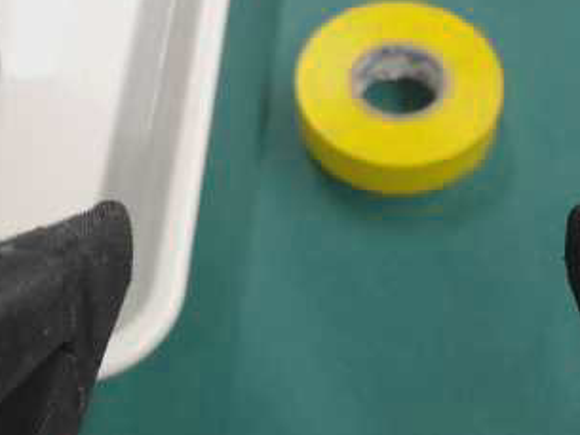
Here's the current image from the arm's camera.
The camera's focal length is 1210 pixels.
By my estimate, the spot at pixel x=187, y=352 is 401 mm from the camera.
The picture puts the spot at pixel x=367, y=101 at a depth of 451 mm.
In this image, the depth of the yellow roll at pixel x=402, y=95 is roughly 452 mm.
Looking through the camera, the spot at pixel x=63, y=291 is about 137 mm away.
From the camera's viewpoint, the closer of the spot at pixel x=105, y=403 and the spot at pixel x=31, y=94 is the spot at pixel x=105, y=403.
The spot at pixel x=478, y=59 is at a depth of 438 mm.
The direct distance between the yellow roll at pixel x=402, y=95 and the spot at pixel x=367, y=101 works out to 13 mm.
